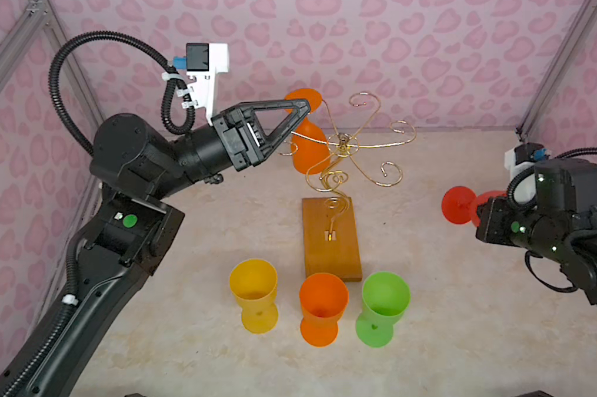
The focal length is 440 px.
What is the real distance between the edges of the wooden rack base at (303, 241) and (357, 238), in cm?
12.2
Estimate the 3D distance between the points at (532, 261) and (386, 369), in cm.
38.1
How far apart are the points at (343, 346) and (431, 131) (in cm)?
65.4
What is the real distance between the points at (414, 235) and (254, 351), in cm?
44.3
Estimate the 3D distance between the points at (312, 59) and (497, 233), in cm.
64.6
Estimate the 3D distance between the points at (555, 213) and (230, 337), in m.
0.63
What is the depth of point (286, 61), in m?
1.09
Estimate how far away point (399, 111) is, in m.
1.22
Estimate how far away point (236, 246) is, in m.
1.00
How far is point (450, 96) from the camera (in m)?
1.18
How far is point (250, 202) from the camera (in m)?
1.08
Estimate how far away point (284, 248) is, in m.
1.00
